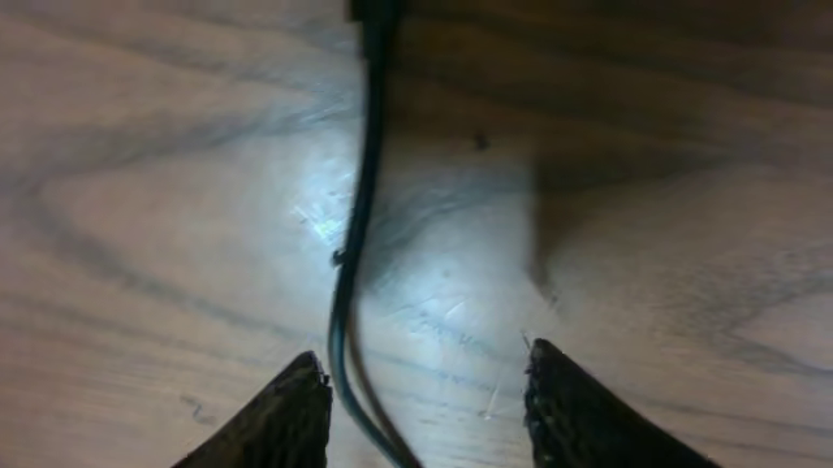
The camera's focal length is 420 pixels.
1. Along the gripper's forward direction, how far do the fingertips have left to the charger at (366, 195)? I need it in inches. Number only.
1.1
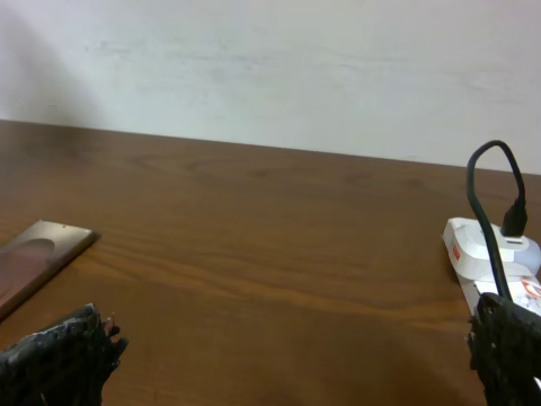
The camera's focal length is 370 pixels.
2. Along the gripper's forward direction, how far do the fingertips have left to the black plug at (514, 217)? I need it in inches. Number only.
8.7
